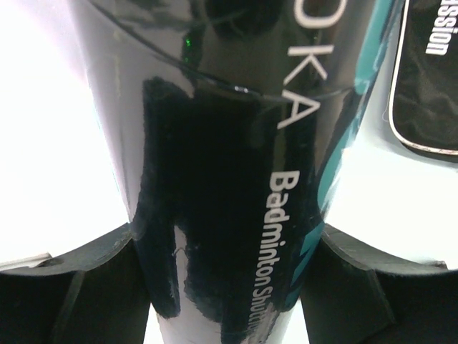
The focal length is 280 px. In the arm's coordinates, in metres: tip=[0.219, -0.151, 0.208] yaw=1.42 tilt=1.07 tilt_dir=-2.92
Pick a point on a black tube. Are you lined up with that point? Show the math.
Black tube: pixel (231, 102)
Spot straight below the gripper: (328, 200)
Error right in the image ≈ 0.057 m, after correcting for the viewing angle (in raw pixels, the point is left of the landing spot)
Error up in the image ≈ 0.024 m
Image right, in the arm's axes = (cos(yaw), sin(yaw)) = (cos(1.42), sin(1.42)) = (0.150, 0.989)
Image up, in the arm's axes = (-sin(yaw), cos(yaw)) = (-0.989, 0.150)
Move = error right * image right + error up * image up = 0.057 * (0.150, 0.989) + 0.024 * (-0.989, 0.150) = (-0.015, 0.060) m
Target = tip + move = (0.219, -0.151) + (-0.015, 0.060) = (0.204, -0.091) m
Distance to move = sqrt((-0.015)^2 + 0.060^2) = 0.062 m
Lined up (within 0.02 m)? 0.062 >= 0.02, so no
